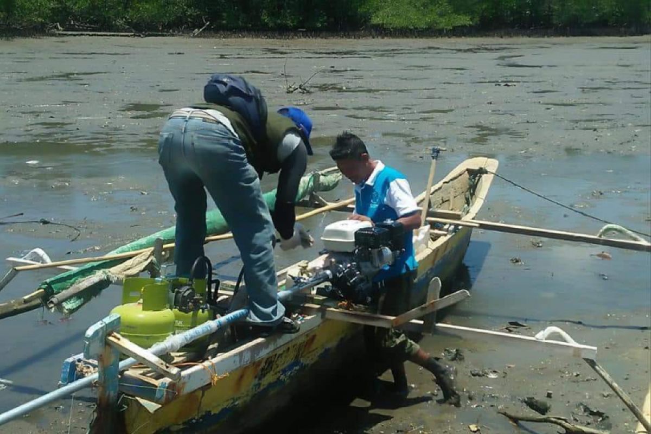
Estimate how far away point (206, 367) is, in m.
4.63
